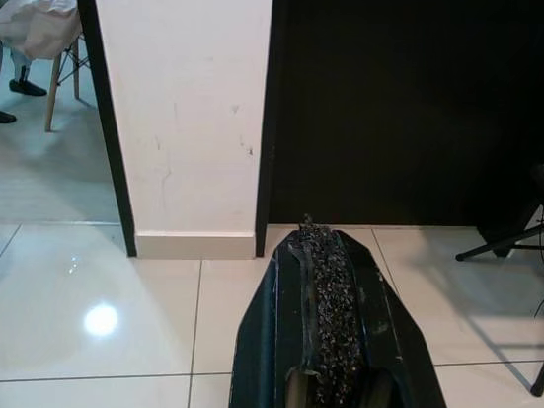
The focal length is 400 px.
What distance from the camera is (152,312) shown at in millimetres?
1045

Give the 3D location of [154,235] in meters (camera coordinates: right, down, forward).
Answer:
(-0.329, 0.088, 1.133)

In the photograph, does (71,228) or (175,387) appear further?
(71,228)

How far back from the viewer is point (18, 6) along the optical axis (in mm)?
1322

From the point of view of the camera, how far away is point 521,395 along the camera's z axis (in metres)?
0.94

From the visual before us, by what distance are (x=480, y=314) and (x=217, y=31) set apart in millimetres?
1011

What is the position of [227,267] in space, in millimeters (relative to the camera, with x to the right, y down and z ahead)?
(-129, 183, 1180)

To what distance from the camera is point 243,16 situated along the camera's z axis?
0.80 meters

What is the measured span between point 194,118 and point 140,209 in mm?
315

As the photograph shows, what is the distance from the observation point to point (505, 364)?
1.01 meters

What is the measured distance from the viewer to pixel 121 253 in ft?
3.91

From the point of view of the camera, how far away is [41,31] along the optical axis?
1.33 m

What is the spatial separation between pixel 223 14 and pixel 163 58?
159 mm

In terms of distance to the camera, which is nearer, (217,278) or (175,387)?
(175,387)

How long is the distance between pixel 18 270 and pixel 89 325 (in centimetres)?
29.5

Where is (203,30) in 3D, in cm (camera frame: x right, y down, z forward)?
(-13.9, -35.4, 81.0)

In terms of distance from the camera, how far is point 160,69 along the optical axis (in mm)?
854

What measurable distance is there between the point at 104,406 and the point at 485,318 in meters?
0.99

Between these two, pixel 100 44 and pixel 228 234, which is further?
pixel 228 234

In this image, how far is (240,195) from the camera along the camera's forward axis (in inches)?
42.10

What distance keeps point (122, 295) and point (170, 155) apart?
40.3 cm
